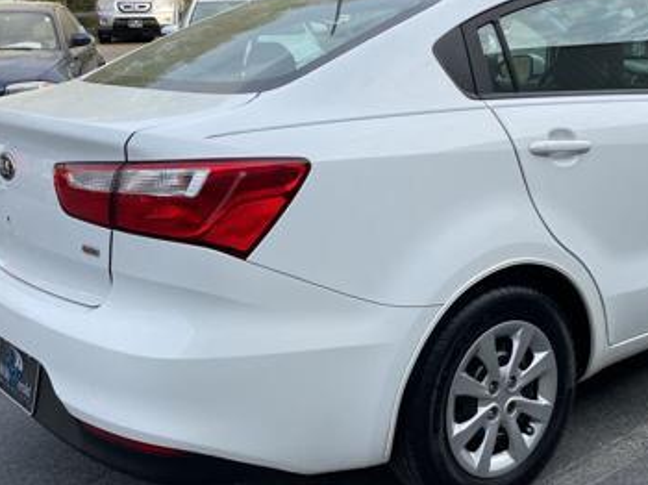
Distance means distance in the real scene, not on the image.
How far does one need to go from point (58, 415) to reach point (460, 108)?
4.53ft

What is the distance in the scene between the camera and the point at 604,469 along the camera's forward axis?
3.26 metres

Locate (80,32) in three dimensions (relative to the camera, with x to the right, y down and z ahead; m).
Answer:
(-2.51, -2.18, 10.66)

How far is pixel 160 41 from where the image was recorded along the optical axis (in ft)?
12.5

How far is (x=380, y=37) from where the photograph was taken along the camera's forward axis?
2862 millimetres

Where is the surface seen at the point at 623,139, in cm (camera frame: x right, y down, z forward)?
(96, -33, 316)

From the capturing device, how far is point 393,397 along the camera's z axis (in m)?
2.67

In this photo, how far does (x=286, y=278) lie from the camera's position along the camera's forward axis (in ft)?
8.19

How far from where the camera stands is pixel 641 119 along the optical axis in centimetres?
324

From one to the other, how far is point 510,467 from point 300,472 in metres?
0.74

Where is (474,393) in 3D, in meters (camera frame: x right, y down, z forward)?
(0.44, 0.44, 2.89)

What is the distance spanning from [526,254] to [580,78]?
68cm

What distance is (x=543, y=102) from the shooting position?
3021 mm

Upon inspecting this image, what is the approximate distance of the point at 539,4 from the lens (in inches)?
125

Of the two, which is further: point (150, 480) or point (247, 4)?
point (247, 4)

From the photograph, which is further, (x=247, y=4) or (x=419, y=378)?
(x=247, y=4)

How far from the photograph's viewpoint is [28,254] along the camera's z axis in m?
2.95

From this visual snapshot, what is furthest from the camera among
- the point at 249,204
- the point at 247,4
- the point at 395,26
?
the point at 247,4

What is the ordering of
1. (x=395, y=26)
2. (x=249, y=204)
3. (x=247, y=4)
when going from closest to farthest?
(x=249, y=204) → (x=395, y=26) → (x=247, y=4)

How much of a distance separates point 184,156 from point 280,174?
24 cm

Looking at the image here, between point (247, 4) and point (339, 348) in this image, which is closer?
point (339, 348)

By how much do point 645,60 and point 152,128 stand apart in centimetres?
180

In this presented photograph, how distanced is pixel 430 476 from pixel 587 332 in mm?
777
